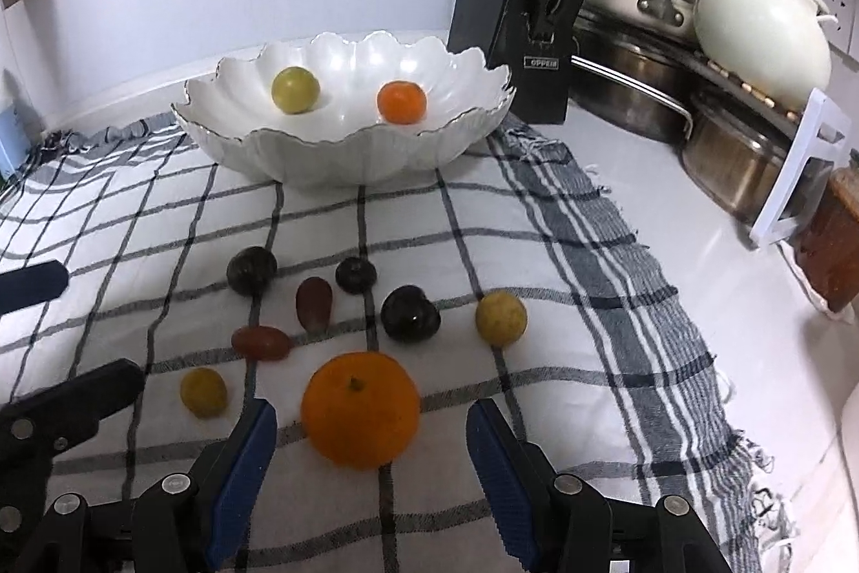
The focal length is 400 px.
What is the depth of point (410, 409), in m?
0.145
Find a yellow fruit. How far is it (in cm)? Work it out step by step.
Position in the image: (500, 318)
Edge pixels: (481, 337), (519, 300)
Apparent span = √((519 - 481)² + (337 - 300)²) = 53 px
Physical span ≈ 2.6 cm
Distance from the camera = focal length × physical span / apparent span = 400 × 2.6 / 53 = 19.6 cm
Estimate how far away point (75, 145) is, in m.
0.370
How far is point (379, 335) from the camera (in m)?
0.199
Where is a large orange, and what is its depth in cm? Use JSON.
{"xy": [360, 403], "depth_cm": 13.8}
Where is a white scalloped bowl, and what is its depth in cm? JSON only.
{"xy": [338, 144], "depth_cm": 21.0}
